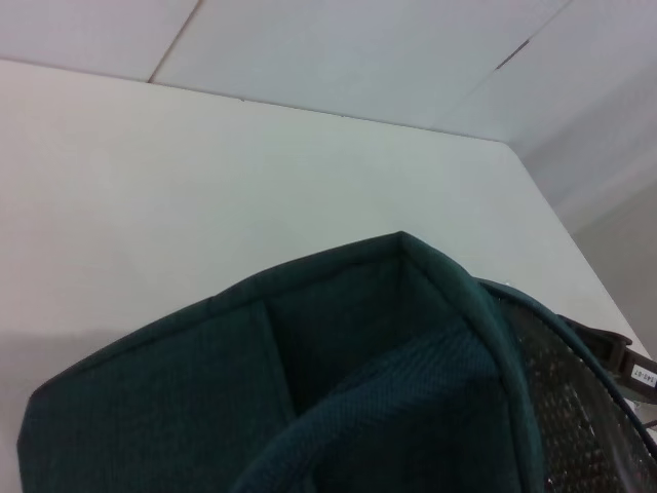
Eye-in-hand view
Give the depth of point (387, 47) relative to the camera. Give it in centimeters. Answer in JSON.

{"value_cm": 56.0}

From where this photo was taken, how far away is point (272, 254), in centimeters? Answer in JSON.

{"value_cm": 46.0}

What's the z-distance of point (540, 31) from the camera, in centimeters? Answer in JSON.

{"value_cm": 64.8}

